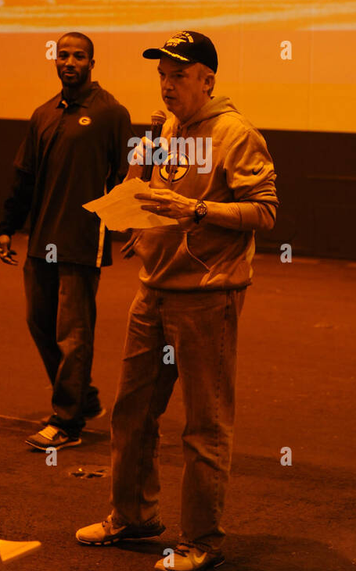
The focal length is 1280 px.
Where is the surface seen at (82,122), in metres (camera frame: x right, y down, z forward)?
(-0.46, -0.79, 6.19)

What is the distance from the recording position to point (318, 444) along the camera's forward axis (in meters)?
6.31

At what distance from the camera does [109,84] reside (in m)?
13.6

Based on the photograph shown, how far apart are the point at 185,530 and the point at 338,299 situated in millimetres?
5847

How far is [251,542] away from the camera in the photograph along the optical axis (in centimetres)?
496

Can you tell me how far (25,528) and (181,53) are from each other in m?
1.94

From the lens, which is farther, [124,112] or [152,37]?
[152,37]

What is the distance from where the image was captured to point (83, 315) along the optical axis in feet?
20.1

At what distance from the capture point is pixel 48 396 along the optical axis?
7.21 metres

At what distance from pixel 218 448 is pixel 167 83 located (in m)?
1.31

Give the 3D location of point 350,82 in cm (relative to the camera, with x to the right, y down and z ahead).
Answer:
(166, -195, 1221)

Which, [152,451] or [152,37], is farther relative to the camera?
[152,37]

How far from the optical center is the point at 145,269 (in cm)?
465

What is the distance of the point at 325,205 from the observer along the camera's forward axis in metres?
12.5

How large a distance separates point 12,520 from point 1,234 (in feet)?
5.87

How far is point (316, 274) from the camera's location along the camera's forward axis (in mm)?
11588

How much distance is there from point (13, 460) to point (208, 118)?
7.03ft

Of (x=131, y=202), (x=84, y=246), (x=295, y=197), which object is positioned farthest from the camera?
(x=295, y=197)

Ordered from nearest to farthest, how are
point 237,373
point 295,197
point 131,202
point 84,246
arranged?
point 131,202, point 84,246, point 237,373, point 295,197

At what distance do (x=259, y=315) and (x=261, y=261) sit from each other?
2840 millimetres

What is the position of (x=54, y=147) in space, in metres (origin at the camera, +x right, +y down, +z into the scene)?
(-0.61, -0.68, 6.25)

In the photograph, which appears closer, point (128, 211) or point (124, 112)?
point (128, 211)

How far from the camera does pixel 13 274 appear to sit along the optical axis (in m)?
11.3
